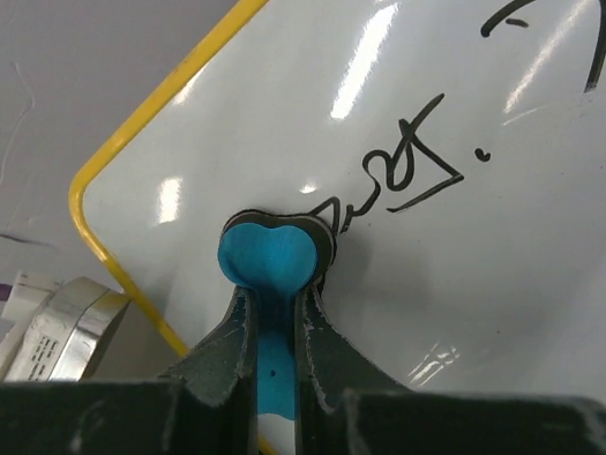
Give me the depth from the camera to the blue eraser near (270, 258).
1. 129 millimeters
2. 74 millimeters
1. 129 millimeters
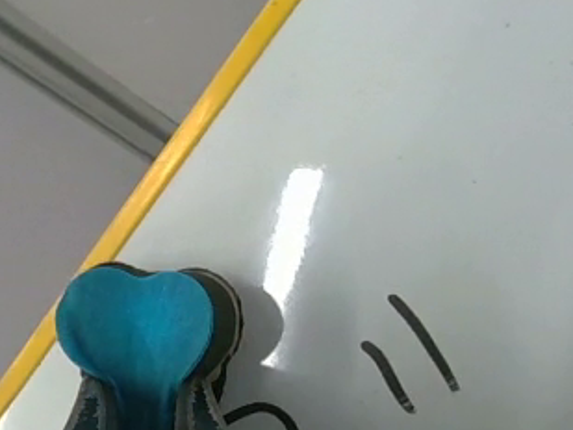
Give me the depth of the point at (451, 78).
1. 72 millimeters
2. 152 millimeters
2. 152 millimeters
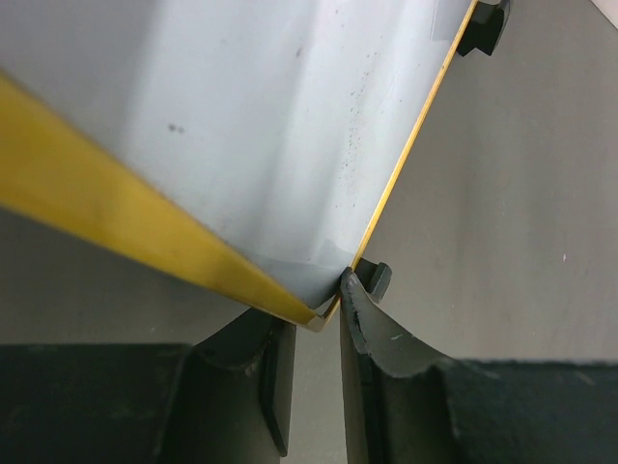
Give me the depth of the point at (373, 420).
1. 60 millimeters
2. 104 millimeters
1. 60 millimeters
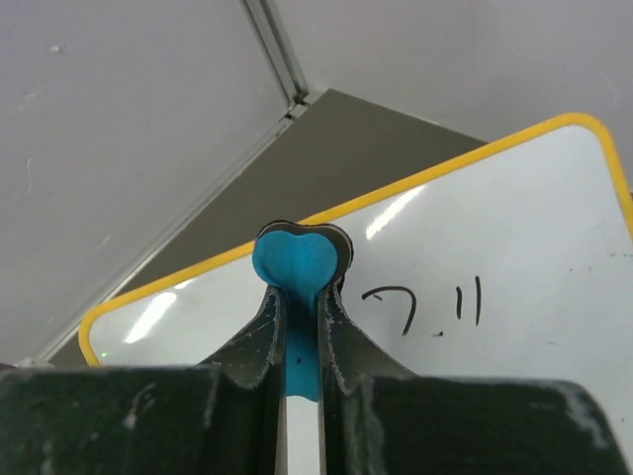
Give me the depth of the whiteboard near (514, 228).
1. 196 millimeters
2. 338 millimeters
1. 196 millimeters
